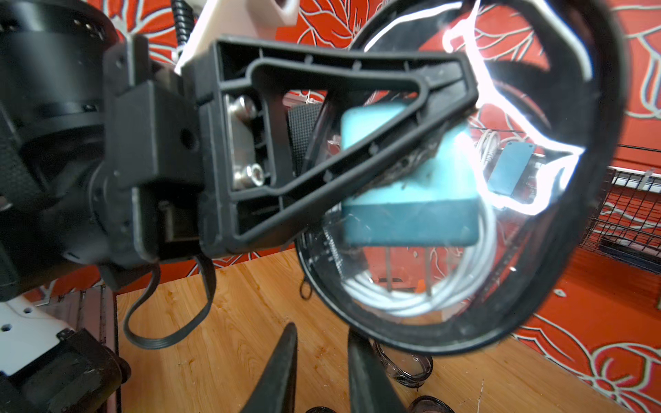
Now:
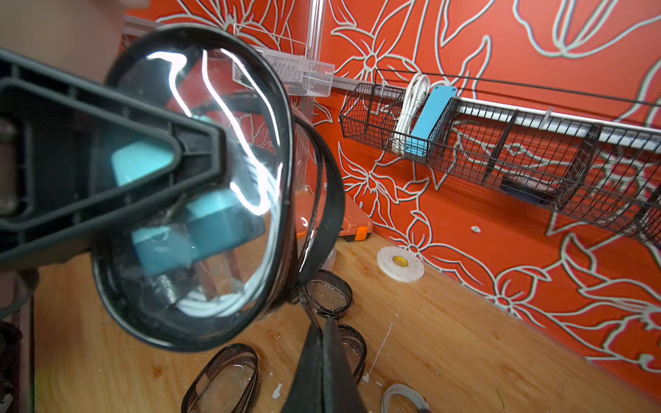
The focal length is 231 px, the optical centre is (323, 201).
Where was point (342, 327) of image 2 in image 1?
[426, 398]
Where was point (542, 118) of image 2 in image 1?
[641, 178]
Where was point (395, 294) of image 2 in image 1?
[473, 362]
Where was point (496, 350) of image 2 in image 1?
out of view
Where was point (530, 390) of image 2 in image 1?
out of view
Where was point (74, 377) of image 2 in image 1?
out of view
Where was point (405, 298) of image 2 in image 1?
[486, 368]
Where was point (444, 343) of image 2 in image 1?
out of view
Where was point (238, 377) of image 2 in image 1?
out of view
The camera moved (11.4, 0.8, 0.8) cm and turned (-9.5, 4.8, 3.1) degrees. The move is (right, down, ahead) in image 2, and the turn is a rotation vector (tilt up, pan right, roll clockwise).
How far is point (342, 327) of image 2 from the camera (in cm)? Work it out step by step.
Same point in image 1: (426, 398)
Lens distortion: small, but non-square pixels can throw off triangulation
Depth ≈ 40.5 cm
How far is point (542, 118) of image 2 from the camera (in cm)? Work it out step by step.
Same point in image 1: (641, 178)
Lens distortion: small
With the camera's turn undone = (641, 178) rotated by (9.5, -4.8, -3.1) degrees = (598, 127)
Shift in x = 598 - 542 = 56 px
Pixels from centre = 598 - 323 = 275 px
Depth = (focal length · move right - pixels from centre · move ahead) / shift = (231 · 11.4 - 275 · 0.8) / 56 = (2633.4 - 220) / 56 = 2413.4 / 56 = 43.1 cm
